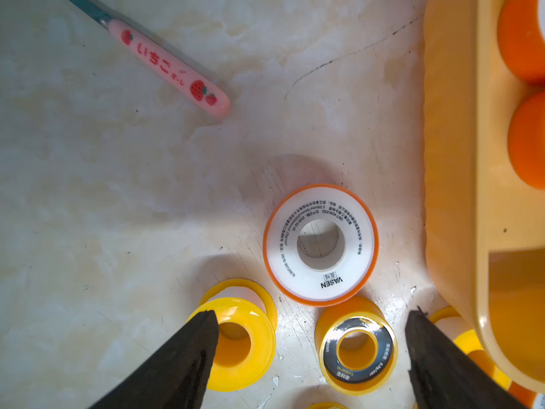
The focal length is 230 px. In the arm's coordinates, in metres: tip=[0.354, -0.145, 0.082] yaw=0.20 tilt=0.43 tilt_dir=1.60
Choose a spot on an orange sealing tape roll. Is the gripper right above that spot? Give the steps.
Orange sealing tape roll: pixel (320, 244)
Spot straight below the gripper: (299, 282)
Offset right in the picture ≈ 0.016 m
Offset up in the picture ≈ 0.017 m
Picture right, in the arm's axes = (cos(yaw), sin(yaw)) = (cos(0.20), sin(0.20)) = (0.980, 0.199)
Picture up, in the arm's axes = (-sin(yaw), cos(yaw)) = (-0.199, 0.980)
Move = offset right × picture right + offset up × picture up = 0.016 × (0.980, 0.199) + 0.017 × (-0.199, 0.980) = (0.012, 0.020) m
Goal = tip + move = (0.354, -0.145) + (0.012, 0.020) = (0.366, -0.125) m
Length of the move = √(0.012² + 0.020²) = 0.023 m
Lined up (within 0.02 m)? 0.023 ≥ 0.02, so no
